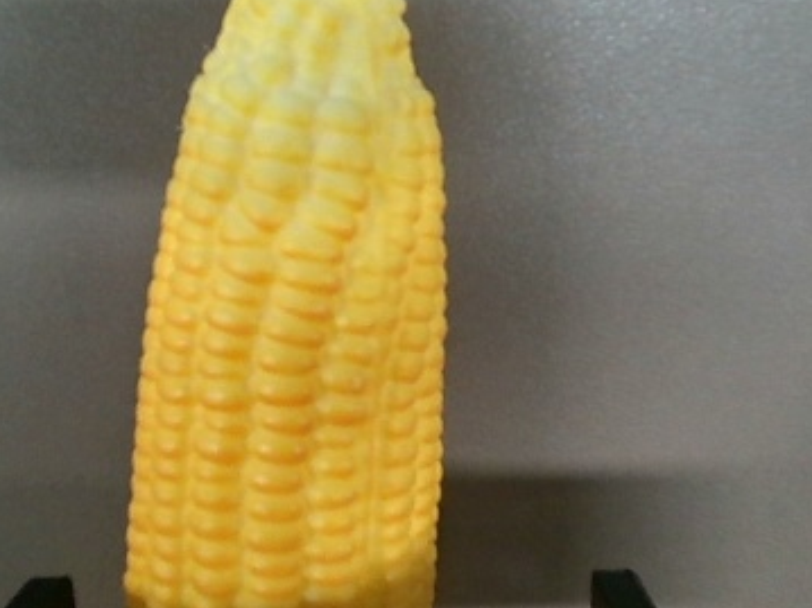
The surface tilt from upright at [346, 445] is 70 degrees.
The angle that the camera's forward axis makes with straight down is 17 degrees.
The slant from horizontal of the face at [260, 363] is 8 degrees.
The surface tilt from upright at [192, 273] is 56 degrees.
